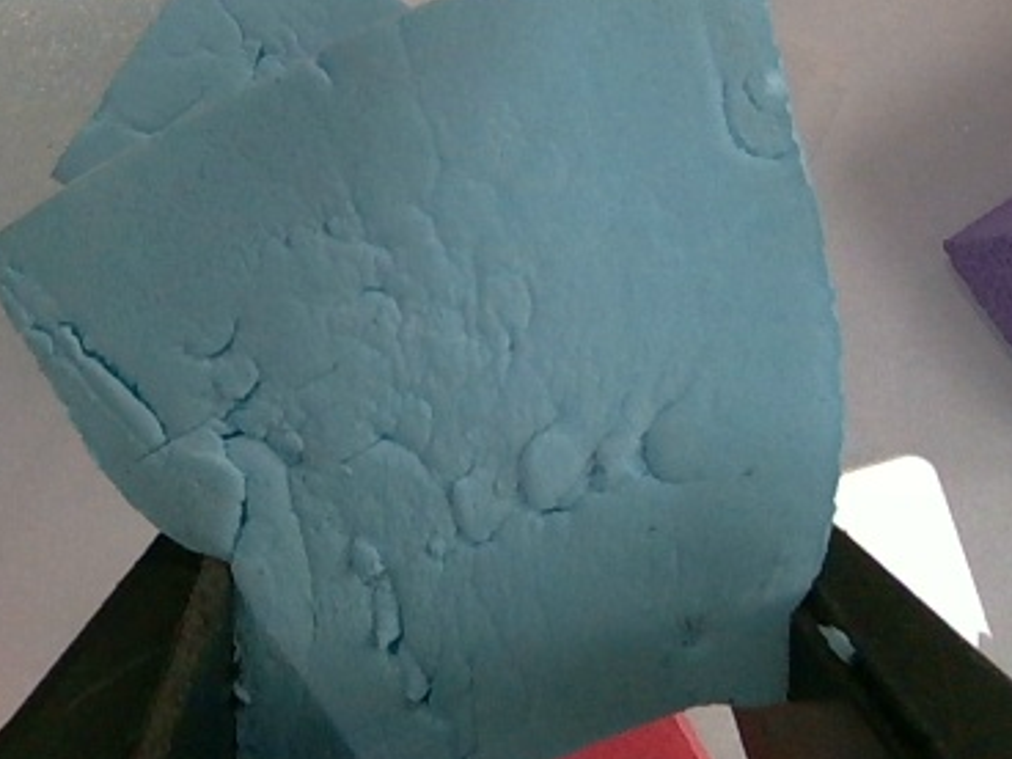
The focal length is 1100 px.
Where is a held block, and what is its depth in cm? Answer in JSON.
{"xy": [457, 413], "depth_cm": 8.3}
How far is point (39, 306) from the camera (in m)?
0.085
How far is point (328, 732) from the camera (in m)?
0.084
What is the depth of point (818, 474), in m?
0.080
